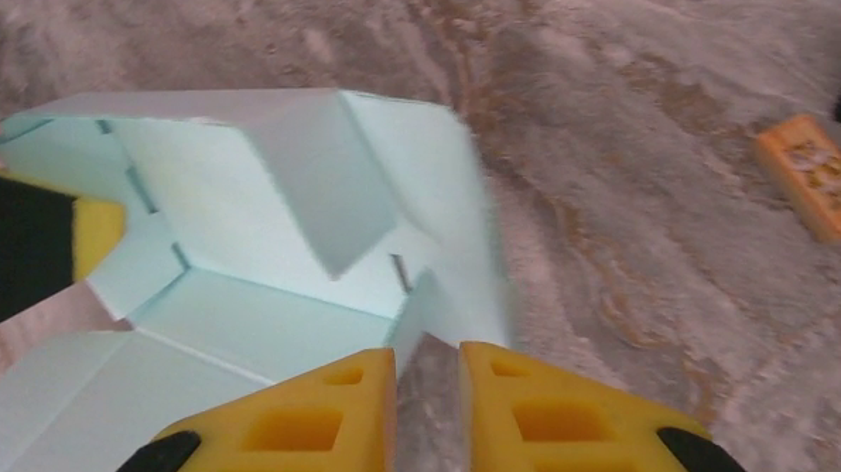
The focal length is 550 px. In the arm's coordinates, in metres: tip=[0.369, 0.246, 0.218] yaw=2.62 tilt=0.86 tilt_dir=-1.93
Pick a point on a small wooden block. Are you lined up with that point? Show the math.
Small wooden block: pixel (830, 194)
Where the gripper would land if it went straight down: (501, 390)
Gap right in the picture ≈ 0.164 m
Gap up in the picture ≈ 0.083 m
Picture right, in the arm's axes = (cos(yaw), sin(yaw)) = (cos(2.62), sin(2.62)) = (-0.867, 0.498)
Picture up, in the arm's axes = (-sin(yaw), cos(yaw)) = (-0.498, -0.867)
Move = gap right × picture right + gap up × picture up = 0.164 × (-0.867, 0.498) + 0.083 × (-0.498, -0.867) = (-0.184, 0.010) m
Target = tip + move = (0.369, 0.246) + (-0.184, 0.010) = (0.185, 0.256) m
Length of the move = √((-0.184)² + 0.010²) = 0.184 m
Lined up (within 0.02 m)? 0.184 ≥ 0.02, so no
